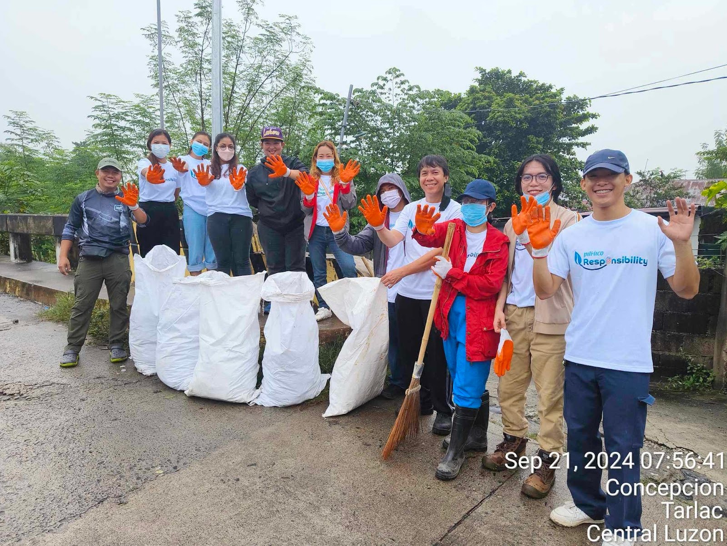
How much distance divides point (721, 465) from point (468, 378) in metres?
1.73

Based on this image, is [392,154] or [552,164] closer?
[552,164]

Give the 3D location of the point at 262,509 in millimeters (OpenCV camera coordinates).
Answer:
(-478, 1120, 2250)

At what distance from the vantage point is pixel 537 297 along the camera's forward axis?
244 centimetres

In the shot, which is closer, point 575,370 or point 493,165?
point 575,370

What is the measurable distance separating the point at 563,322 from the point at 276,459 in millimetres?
1738

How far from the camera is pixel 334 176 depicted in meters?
4.14

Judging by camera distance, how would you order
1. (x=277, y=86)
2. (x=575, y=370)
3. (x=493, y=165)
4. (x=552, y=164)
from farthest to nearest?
(x=493, y=165) → (x=277, y=86) → (x=552, y=164) → (x=575, y=370)

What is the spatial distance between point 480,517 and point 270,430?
4.74 feet

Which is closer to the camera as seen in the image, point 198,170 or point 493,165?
point 198,170

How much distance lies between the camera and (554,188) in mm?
2591

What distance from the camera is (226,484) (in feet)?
8.09

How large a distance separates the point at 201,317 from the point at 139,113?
10862mm

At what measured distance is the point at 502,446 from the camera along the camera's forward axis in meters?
2.69

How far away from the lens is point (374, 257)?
12.0 ft

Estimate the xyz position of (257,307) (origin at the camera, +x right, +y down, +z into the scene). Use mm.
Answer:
(-787, 257, 3543)

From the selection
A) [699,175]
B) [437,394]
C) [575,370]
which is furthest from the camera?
[699,175]

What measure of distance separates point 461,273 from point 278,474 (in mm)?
1475

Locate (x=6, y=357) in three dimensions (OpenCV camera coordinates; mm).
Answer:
(-3390, 801, 4510)

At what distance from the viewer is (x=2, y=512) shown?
2225 millimetres

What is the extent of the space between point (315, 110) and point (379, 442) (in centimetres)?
1155

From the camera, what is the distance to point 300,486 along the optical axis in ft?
8.07

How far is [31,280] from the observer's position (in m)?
7.21
